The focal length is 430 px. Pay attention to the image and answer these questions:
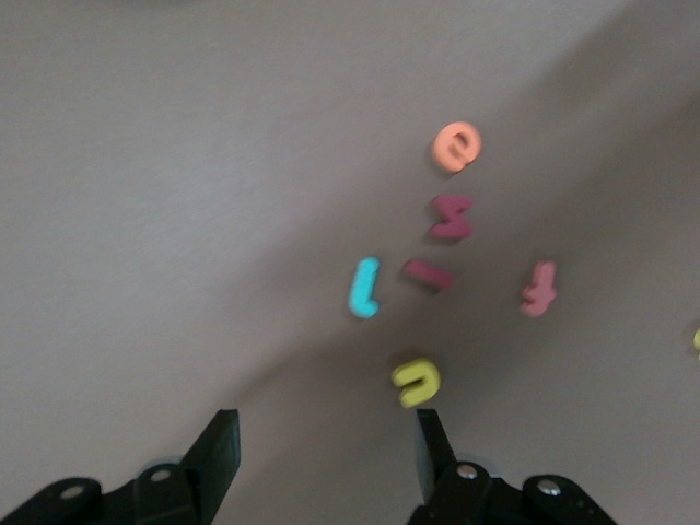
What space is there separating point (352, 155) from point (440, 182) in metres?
0.05

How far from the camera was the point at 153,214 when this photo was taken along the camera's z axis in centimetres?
23.0

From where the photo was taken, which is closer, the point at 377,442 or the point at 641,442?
the point at 377,442

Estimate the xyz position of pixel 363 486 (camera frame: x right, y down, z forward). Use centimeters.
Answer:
(0.6, 13.6, 26.3)

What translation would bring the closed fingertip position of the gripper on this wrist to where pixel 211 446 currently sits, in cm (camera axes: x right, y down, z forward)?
(-3.3, -0.8, -3.6)

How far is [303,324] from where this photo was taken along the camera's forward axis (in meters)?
0.25

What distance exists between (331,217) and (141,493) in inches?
6.63

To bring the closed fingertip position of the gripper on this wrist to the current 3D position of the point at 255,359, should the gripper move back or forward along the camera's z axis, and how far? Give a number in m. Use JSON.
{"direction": "forward", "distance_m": 0.081}

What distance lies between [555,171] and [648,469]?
0.711 ft

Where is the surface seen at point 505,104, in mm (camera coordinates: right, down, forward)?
(91, -97, 251)

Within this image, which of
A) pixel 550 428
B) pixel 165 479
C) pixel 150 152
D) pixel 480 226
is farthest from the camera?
pixel 550 428

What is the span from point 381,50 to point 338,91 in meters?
0.03

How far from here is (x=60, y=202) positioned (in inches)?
8.77

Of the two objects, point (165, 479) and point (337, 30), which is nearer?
point (165, 479)

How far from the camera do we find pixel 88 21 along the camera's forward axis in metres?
0.22

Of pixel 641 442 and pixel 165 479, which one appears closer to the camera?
pixel 165 479

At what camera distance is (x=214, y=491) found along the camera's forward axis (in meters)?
0.13

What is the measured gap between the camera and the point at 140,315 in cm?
23.4

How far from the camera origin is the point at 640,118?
0.864ft

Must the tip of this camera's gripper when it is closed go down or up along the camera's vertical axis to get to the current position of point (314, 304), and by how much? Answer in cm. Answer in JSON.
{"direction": "up", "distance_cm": 4.1}

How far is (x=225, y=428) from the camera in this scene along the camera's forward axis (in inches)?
5.60

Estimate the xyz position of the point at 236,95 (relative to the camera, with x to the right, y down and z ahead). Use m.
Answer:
(-0.063, -0.094, 0.229)

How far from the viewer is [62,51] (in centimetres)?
21.6

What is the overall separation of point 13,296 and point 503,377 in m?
0.29

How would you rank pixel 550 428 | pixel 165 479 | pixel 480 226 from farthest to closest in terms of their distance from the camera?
1. pixel 550 428
2. pixel 480 226
3. pixel 165 479

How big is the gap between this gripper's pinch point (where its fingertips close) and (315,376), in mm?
88

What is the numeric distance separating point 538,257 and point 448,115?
0.10m
